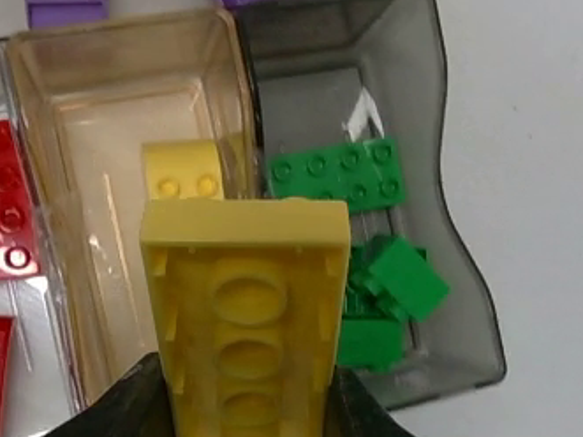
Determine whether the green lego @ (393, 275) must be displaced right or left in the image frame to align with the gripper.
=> left
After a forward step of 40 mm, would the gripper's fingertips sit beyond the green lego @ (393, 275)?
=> nope
